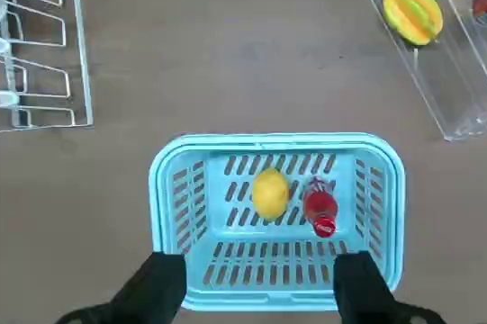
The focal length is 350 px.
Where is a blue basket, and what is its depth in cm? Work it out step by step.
Position in the image: (274, 140)
Edges: (150, 222), (404, 222)
Size in pixels = 404 - 150 = 254 px
Physical size: about 32.4 cm
Depth = focal length * physical size / size in pixels = 350 * 32.4 / 254 = 44.6 cm
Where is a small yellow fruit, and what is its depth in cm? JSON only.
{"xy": [270, 193], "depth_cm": 56.3}
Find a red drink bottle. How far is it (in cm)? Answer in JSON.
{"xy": [320, 206], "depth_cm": 47.3}
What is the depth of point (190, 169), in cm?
53.4
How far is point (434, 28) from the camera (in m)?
0.52
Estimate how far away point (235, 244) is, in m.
0.61
